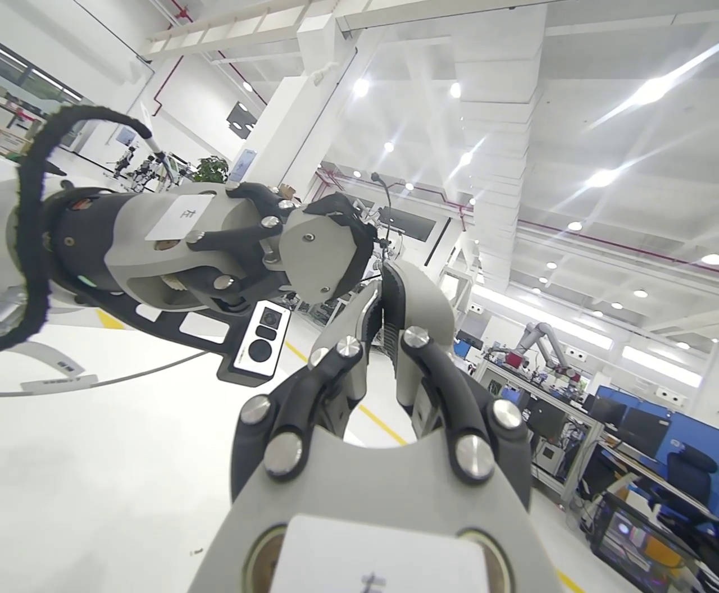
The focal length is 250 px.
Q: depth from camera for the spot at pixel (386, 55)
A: Estimated at 465.7 cm.
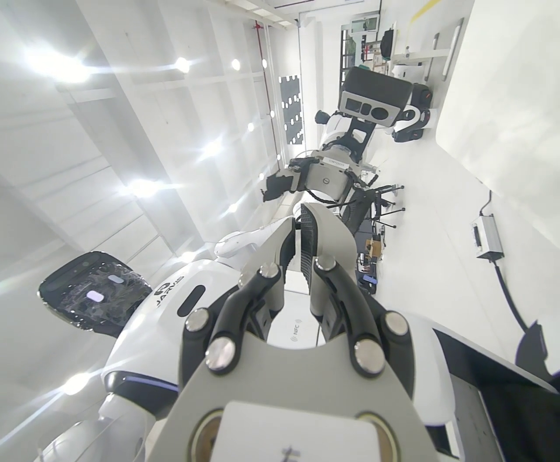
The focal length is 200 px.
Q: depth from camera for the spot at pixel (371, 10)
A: Estimated at 535.3 cm.
